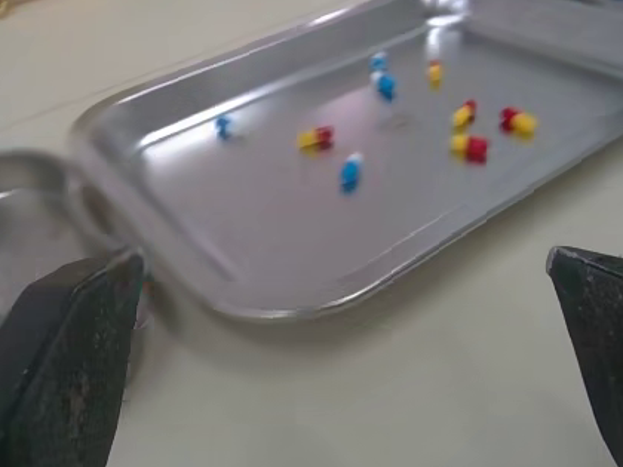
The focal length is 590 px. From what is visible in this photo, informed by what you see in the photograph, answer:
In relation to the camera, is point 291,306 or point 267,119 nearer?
point 291,306

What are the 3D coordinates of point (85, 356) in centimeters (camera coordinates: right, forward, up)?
(-2.9, 7.5, -1.6)

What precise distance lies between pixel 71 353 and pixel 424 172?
0.725 feet

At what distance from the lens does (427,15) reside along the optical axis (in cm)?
40.7

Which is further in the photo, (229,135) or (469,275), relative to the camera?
(229,135)

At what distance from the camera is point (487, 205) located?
0.211m

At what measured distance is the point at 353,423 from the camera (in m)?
0.177

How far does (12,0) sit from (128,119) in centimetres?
33.8

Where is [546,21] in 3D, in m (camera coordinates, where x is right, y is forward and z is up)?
(0.145, 0.355, 0.131)

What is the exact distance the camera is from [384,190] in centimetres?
26.4

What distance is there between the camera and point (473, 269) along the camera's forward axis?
0.221 meters

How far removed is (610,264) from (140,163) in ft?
0.832

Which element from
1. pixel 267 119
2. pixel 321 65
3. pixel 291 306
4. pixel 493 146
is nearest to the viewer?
pixel 291 306

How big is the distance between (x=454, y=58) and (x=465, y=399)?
24.7cm

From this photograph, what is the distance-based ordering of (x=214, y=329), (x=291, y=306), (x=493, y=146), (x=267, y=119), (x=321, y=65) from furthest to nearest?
1. (x=321, y=65)
2. (x=267, y=119)
3. (x=493, y=146)
4. (x=214, y=329)
5. (x=291, y=306)

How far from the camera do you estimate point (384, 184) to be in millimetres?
267

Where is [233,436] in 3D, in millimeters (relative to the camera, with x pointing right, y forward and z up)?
(-23, 176, -61)

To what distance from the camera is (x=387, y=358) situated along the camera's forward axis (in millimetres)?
194

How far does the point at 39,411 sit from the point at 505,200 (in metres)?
0.183

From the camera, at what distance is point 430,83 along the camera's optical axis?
0.340 m

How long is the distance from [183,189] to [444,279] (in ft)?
0.433

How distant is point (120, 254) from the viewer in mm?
95

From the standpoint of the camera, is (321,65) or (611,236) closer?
(611,236)
